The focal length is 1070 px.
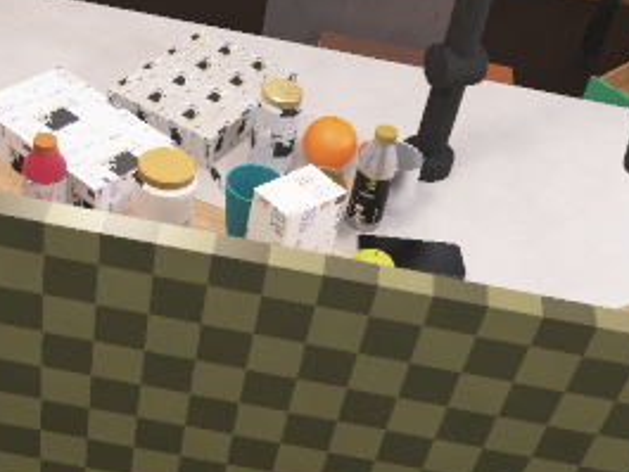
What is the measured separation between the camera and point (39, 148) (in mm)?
1308

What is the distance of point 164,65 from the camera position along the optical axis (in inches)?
63.85

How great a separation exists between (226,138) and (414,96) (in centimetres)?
39.1

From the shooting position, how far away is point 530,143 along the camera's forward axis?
5.715 ft

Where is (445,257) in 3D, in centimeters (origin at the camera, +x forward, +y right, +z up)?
(146.4, 17.7, -2.9)

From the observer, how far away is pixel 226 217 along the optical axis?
1406mm

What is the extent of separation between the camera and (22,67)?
1.647 m

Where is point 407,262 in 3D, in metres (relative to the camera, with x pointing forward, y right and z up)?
(1.442, 0.124, -0.035)

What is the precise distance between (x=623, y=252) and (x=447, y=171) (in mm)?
279

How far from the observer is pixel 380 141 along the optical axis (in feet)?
4.616

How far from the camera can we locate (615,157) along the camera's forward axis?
1755mm

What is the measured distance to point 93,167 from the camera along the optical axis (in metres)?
1.385

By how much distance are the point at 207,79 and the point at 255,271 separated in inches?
39.40

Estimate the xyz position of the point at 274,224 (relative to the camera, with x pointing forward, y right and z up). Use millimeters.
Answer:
(1245, -47, 14)

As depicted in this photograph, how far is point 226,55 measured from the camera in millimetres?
1674
